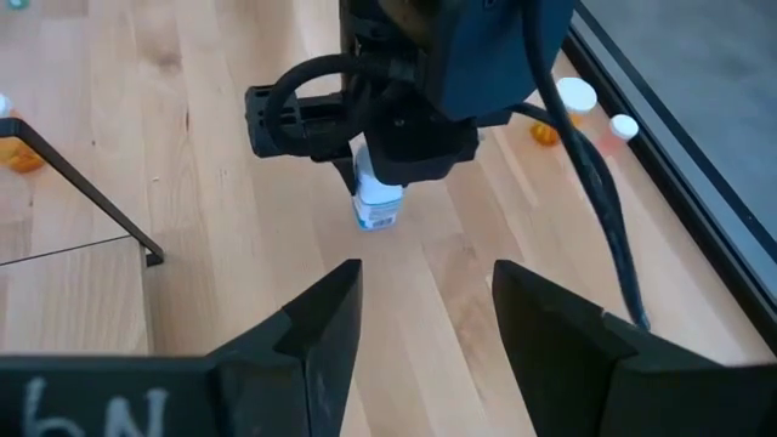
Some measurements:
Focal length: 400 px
Prompt: After turning the printed photo 360 degrees, which side of the black strip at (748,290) is the white cap at (576,91) on, left or right?
Response: left

Prompt: If you swept your gaze across the photo from one side edge to the other, which edge, left or right, should you start from to reach the orange bottle at (20,158) as late as possible?
Response: right

Prompt: If this photo were printed on thin paper and held up to a light, would the white cap at (576,91) look to the right or left of the black strip when seen from the back?
Response: right

Prompt: Would the orange bottle at (20,158) be in the half of this photo touching the neighbouring image if the neighbour went on the left?
Response: yes

